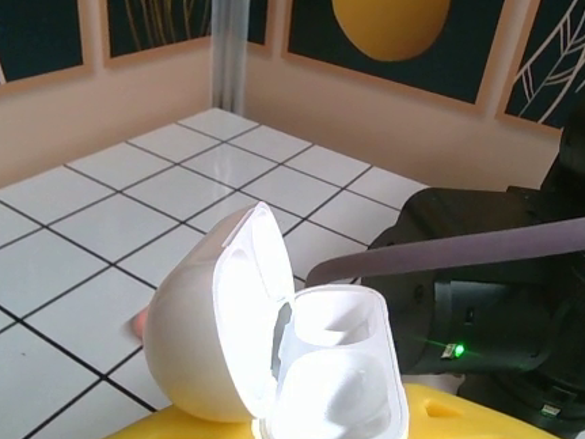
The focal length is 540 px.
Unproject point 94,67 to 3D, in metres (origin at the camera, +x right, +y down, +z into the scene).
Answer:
(-0.253, -0.195, 0.696)

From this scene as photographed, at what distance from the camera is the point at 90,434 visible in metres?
0.376

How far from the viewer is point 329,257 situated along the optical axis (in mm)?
581

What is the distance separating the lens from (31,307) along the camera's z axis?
472mm

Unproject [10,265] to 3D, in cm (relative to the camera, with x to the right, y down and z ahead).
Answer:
(-26.5, 4.3, 51.5)

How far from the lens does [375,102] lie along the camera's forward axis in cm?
81.2

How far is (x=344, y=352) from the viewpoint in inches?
3.45

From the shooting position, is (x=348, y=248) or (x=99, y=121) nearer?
(x=348, y=248)

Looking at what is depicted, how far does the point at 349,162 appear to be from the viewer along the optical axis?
78.7 centimetres

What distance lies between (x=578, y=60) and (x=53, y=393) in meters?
0.670

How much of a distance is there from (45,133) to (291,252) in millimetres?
344

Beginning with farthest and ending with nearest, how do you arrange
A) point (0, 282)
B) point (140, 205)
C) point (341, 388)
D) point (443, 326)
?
1. point (140, 205)
2. point (0, 282)
3. point (443, 326)
4. point (341, 388)

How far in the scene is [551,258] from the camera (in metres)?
0.187

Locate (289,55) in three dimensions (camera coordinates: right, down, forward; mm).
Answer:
(-3, -262, 856)

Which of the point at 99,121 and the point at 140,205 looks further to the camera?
the point at 99,121

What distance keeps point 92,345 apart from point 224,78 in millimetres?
581

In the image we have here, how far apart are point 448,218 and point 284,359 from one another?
11.6 centimetres

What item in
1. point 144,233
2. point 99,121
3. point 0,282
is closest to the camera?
point 0,282

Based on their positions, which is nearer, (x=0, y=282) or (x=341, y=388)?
(x=341, y=388)

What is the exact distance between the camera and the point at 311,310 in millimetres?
108

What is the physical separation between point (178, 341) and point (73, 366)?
0.403 m

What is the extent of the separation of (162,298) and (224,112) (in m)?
0.854

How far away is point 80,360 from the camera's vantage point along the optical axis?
1.411 feet
